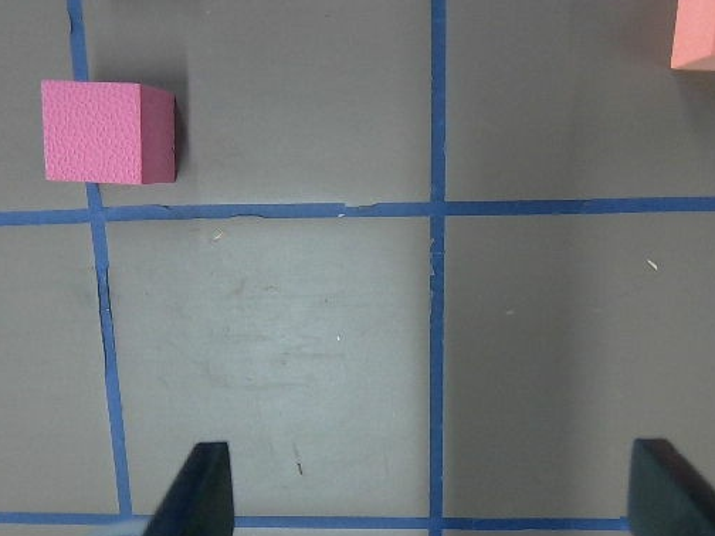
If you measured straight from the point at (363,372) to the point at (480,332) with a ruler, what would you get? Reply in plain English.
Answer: The 3D distance between the point at (363,372) and the point at (480,332) comes to 3.5 in.
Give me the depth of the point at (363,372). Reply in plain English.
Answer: The point at (363,372) appears at a camera distance of 18.9 in.
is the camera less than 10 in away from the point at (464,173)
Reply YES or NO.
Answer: NO
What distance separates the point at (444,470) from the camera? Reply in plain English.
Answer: Looking through the camera, the point at (444,470) is about 19.2 in away.
